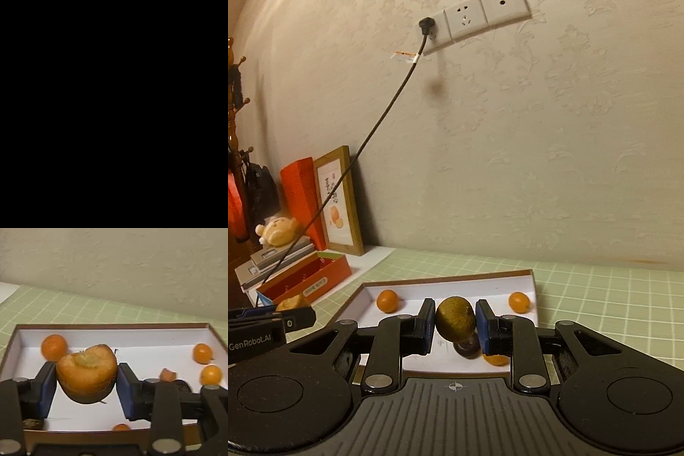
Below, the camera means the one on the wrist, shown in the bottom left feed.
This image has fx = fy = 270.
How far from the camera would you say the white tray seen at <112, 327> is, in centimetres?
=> About 44.4 cm.
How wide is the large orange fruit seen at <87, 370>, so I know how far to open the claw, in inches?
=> About 1.3 in.
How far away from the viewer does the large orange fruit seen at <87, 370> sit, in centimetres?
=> About 14.3 cm.
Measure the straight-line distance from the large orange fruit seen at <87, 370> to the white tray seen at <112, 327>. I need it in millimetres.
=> About 304 mm.
